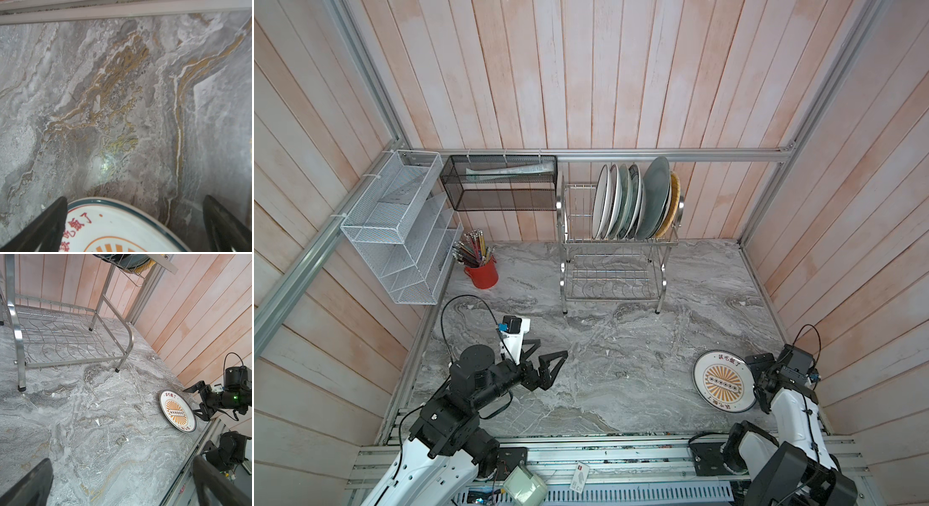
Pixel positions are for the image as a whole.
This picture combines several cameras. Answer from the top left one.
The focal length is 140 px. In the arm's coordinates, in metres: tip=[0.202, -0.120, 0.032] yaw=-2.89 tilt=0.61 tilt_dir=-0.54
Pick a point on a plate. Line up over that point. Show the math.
Plate: at (117, 226)
Going straight down, the gripper lands at: (144, 188)
Gap right in the picture ≈ -0.019 m
Gap up in the picture ≈ -0.029 m
Picture right, in the arm's axes = (cos(yaw), sin(yaw)) = (cos(-2.89), sin(-2.89)) = (-0.969, -0.249)
Picture up, in the arm's axes = (-sin(yaw), cos(yaw)) = (0.249, -0.969)
Move = gap right × picture right + gap up × picture up = -0.019 × (-0.969, -0.249) + (-0.029) × (0.249, -0.969) = (0.011, 0.033) m
Target = tip + move = (0.202, -0.120) + (0.011, 0.033) = (0.213, -0.087) m
Distance to move = √(0.011² + 0.033²) = 0.035 m
Lined up before the move (within 0.02 m)? 0.035 ≥ 0.02, so no
